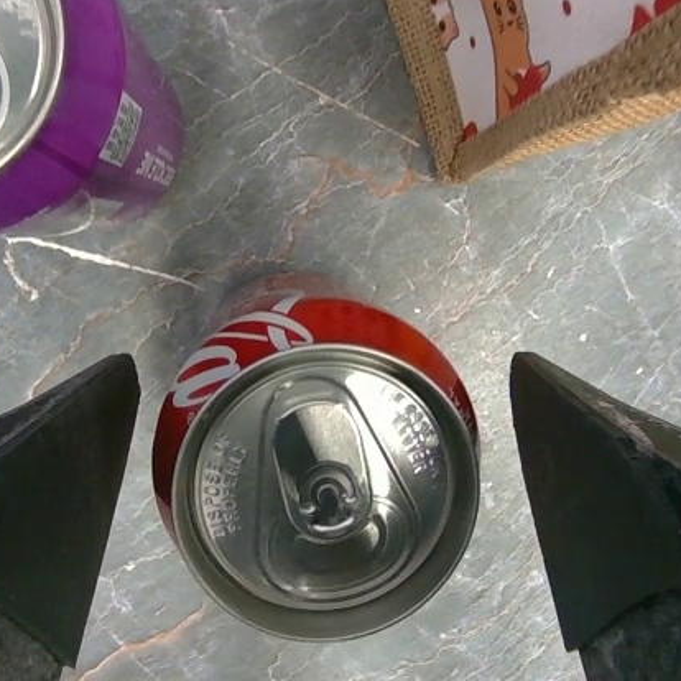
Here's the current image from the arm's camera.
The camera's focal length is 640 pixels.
0.04 meters of clearance, enough for the Coke can at pixel <315, 449>? Return a boolean.
false
